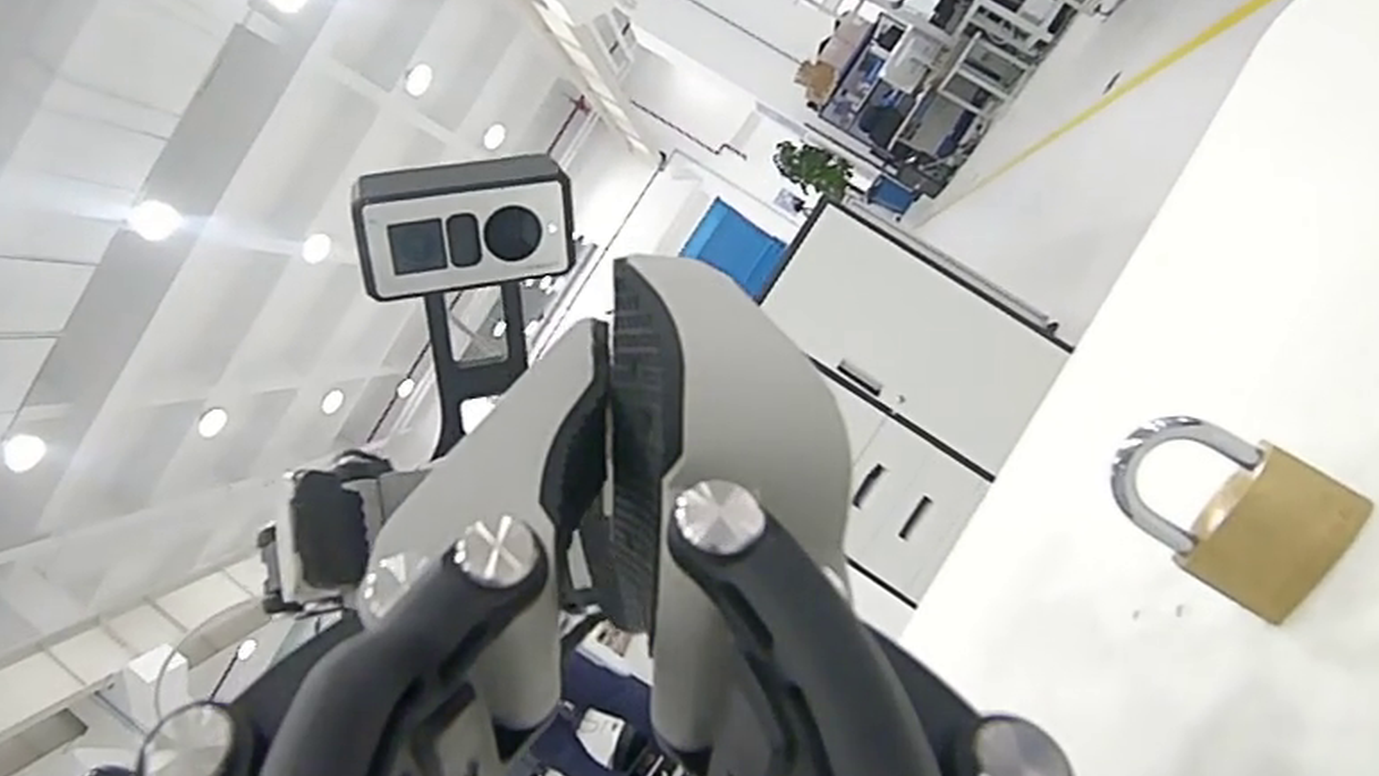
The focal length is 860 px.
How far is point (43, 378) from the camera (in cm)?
420.1
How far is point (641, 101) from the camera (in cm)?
660.4
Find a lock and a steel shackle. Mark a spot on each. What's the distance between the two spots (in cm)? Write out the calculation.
Lock: at (1277, 526), depth ≈ 23.9 cm
Steel shackle: at (1158, 435), depth ≈ 25.2 cm
Offset across the image ≈ 3.8 cm
Depth offset = 25.2 - 23.9 = 1.3 cm
Distance = sqrt(offset across the image^2 + depth offset^2) = sqrt(3.8^2 + 1.3^2) = 4.0 cm
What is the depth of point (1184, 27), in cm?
349.8
